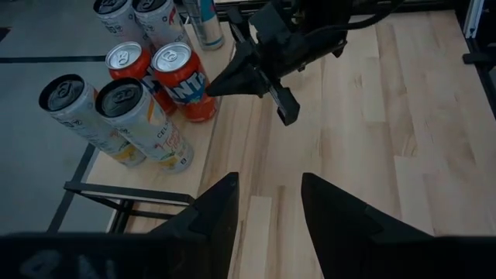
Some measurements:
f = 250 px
closer one? the red can located at (176, 64) / the blue-and-silver can located at (202, 24)
Reply in plain English.
Answer:
That's the red can.
Would you mind estimating how wide the red can located at (176, 64) is? A rough figure will do. Reply in plain English.
Answer:
It measures about 6 centimetres.
I need the length of the red can located at (176, 64). A rough figure will do. Reply in plain English.
Answer:
12 centimetres or so.
